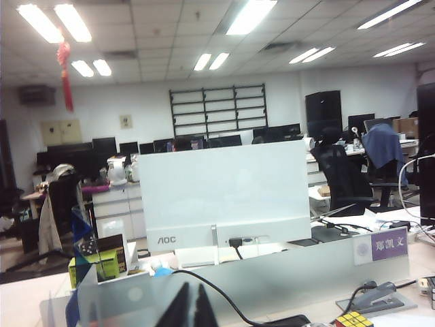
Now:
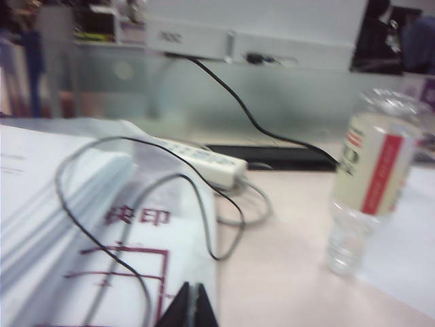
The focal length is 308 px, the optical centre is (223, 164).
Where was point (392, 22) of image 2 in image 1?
[352, 128]
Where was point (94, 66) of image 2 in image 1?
[112, 297]
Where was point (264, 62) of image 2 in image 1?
[244, 243]
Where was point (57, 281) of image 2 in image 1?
out of view
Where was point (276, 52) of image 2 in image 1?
[251, 234]
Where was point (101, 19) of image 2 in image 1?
[111, 240]
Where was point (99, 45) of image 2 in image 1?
[115, 281]
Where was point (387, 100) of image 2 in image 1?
out of view
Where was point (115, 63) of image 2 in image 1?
[128, 290]
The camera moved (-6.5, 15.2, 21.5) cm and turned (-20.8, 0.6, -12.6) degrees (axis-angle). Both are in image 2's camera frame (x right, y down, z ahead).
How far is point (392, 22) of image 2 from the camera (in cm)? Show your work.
Match in image 1: (352, 128)
Lens distortion: small
With the camera's turn undone = (352, 128) rotated by (20.8, -0.6, 12.6) degrees = (379, 39)
Shift in y = 39 − 22 = 17 px
Pixels from centre = 39 − 164 = -125 px
Depth = (focal length × move down − pixels from centre × move ahead) ÷ shift = (308 × 15.2 − (-125) × 21.5) ÷ 17 = (4681.6 − (-2687.5)) ÷ 17 = 7369.1 ÷ 17 = 433.5 cm
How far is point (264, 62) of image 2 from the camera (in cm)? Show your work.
Match in image 1: (244, 243)
Lens distortion: small
With the camera's turn undone = (244, 243) rotated by (20.8, -0.6, 12.6) degrees = (235, 132)
Shift in y = 132 − 62 = 70 px
Pixels from centre = 132 − 164 = -32 px
Depth = (focal length × move down − pixels from centre × move ahead) ÷ shift = (308 × 15.2 − (-32) × 21.5) ÷ 70 = (4681.6 − (-688)) ÷ 70 = 5369.6 ÷ 70 = 76.7 cm
